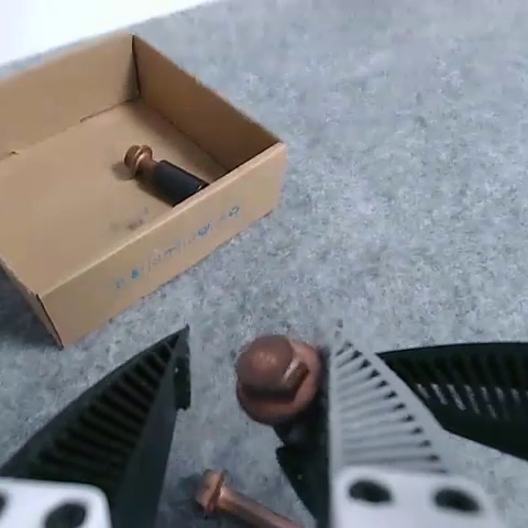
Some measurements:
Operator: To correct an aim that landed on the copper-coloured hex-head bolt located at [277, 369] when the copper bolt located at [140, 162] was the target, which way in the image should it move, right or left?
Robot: left
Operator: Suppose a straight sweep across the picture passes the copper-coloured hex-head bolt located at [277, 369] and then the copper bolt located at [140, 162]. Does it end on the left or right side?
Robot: left
